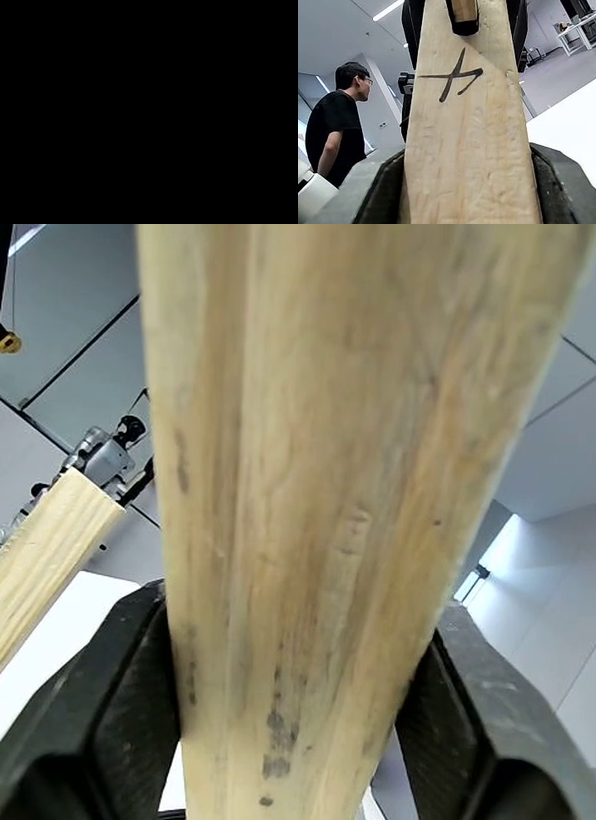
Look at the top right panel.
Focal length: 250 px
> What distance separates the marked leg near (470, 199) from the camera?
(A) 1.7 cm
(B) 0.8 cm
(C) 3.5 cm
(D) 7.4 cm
(D) 7.4 cm
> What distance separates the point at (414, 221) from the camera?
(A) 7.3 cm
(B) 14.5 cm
(A) 7.3 cm
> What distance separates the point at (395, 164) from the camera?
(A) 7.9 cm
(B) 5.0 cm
(A) 7.9 cm
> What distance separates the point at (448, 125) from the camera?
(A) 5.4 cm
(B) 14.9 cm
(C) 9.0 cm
(C) 9.0 cm
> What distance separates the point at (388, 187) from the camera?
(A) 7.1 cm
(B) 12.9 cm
(A) 7.1 cm
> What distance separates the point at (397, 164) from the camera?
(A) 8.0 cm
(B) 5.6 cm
(A) 8.0 cm
